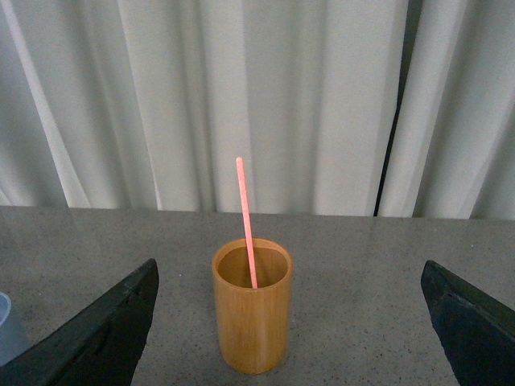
how much do we shift the wrist sideways to center the fingers on the blue cup
(in centimetres) Format: JSON Use signs: + is right.
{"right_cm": -24.8}
Which vertical adjustment, up or down in the camera picture, aims the jaws straight at the blue cup? Format: JSON
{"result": "down"}
how much further does the gripper need to advance to be level with the blue cup
(in centimetres) Format: JSON
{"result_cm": 12.3}
